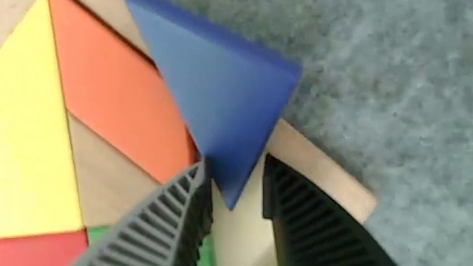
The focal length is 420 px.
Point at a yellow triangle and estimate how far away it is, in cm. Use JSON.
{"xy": [11, 137], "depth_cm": 12.7}
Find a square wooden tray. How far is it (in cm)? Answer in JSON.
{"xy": [328, 170], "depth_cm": 12.0}
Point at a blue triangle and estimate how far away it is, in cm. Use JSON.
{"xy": [216, 86], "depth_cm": 11.0}
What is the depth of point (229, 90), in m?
0.109
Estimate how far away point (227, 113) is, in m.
0.111
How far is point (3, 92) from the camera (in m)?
0.125
